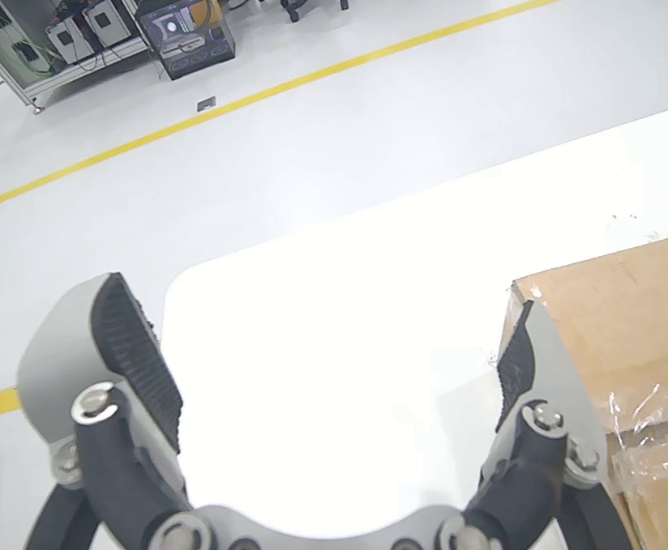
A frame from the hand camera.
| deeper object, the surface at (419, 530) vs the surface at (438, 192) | The surface at (438, 192) |
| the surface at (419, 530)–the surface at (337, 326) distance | 16 inches |
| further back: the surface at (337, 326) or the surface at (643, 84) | The surface at (643, 84) |
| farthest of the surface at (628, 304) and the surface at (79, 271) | The surface at (79, 271) |
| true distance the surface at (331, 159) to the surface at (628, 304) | 59 inches |
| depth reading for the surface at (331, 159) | 65 inches |
